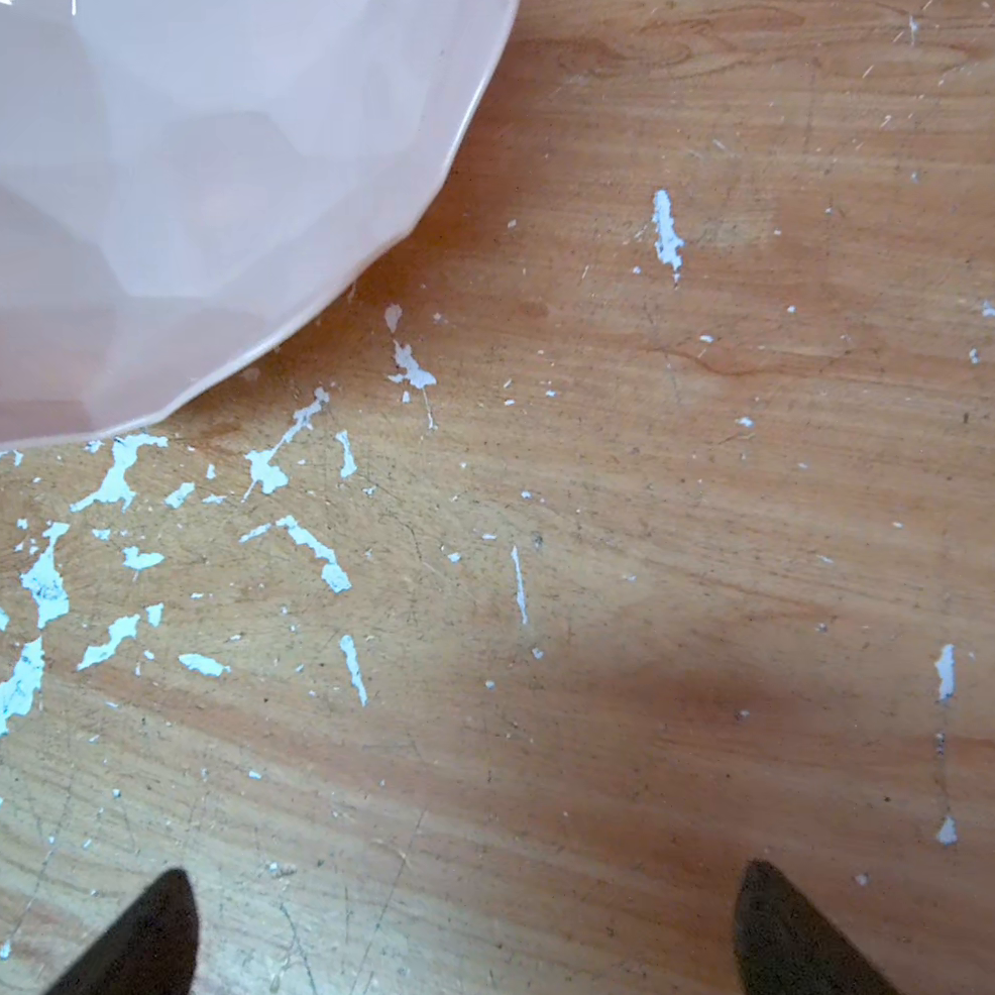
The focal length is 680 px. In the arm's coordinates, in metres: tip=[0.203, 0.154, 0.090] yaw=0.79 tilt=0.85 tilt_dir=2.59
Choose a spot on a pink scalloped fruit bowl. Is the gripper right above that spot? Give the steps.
Pink scalloped fruit bowl: at (109, 189)
Where the gripper would land: (542, 842)
Gap right in the picture ≈ -0.157 m
Gap up in the picture ≈ 0.214 m
Picture right, in the arm's axes = (cos(yaw), sin(yaw)) = (cos(0.79), sin(0.79)) = (0.704, 0.710)
Picture up, in the arm's axes = (-sin(yaw), cos(yaw)) = (-0.710, 0.704)
Move = gap right × picture right + gap up × picture up = -0.157 × (0.704, 0.710) + 0.214 × (-0.710, 0.704) = (-0.262, 0.039) m
Goal = tip + move = (0.203, 0.154) + (-0.262, 0.039) = (-0.059, 0.193) m
Distance to move = √((-0.262)² + 0.039²) = 0.265 m
Lined up (within 0.02 m)? 0.265 ≥ 0.02, so no
